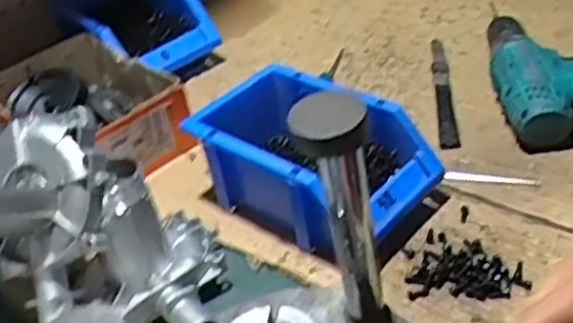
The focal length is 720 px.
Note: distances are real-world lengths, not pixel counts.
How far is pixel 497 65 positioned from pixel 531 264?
0.649 ft

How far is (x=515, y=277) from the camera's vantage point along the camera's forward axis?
19.80 inches

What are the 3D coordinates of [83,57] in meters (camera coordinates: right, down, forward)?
(-0.204, -0.105, 0.737)

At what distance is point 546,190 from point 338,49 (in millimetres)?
283

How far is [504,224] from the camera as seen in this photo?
21.39 inches

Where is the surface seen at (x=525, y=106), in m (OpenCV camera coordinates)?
(0.195, -0.045, 0.574)

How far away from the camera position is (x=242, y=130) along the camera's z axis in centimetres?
66.2

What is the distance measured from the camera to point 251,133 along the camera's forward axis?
2.176ft

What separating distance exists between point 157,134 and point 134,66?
85 mm

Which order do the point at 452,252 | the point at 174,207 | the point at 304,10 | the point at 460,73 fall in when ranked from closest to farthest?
the point at 452,252
the point at 174,207
the point at 460,73
the point at 304,10

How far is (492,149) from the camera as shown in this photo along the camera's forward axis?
611mm

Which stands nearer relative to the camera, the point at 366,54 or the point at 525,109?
the point at 525,109

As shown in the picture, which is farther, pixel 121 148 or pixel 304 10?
pixel 304 10

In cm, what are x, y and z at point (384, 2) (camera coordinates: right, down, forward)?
(11.2, -18.1, 81.0)

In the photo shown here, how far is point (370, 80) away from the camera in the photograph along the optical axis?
0.720m

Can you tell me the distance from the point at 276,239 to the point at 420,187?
0.121 metres

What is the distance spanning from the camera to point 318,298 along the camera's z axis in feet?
1.650

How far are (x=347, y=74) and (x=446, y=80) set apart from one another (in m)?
0.106

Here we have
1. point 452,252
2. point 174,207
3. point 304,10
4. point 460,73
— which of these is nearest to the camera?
point 452,252

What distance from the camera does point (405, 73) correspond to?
27.95 inches

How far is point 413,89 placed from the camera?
0.697m

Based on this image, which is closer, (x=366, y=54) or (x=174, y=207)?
(x=174, y=207)

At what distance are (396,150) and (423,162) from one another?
0.094ft
